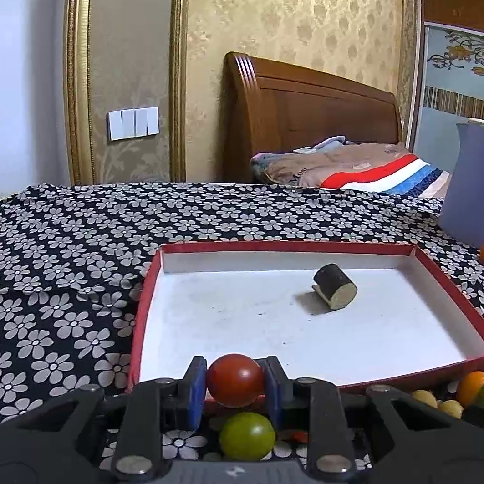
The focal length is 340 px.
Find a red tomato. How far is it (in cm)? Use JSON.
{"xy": [234, 379], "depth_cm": 13.3}
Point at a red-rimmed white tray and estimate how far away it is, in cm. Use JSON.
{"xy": [409, 330], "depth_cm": 31.0}
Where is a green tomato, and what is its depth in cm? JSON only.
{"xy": [247, 435], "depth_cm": 19.0}
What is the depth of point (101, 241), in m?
0.45
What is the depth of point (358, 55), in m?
1.72
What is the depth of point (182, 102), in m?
1.01
